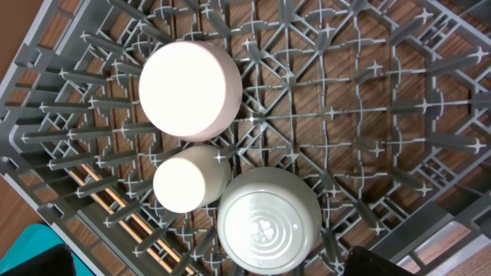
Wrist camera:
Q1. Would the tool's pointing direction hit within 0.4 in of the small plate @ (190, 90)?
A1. no

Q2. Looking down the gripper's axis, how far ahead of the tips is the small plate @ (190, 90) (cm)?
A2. 23 cm

